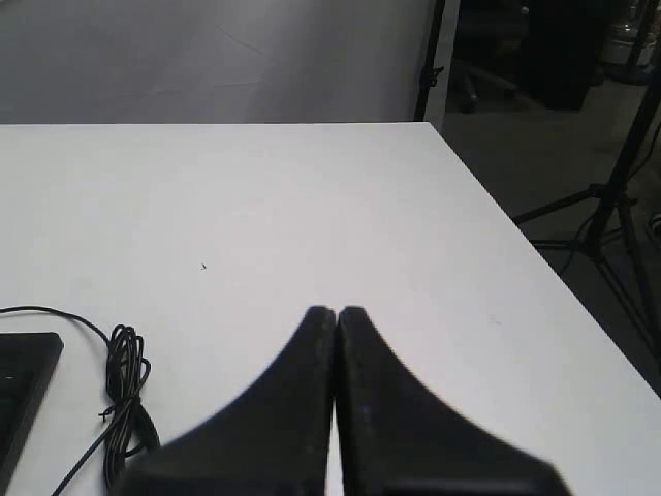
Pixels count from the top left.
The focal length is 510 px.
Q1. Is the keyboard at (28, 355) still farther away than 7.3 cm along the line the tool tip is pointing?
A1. yes

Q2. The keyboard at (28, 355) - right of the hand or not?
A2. no

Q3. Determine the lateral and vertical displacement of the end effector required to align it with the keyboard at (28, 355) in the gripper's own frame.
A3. left: 17.7 cm, then down: 10.3 cm

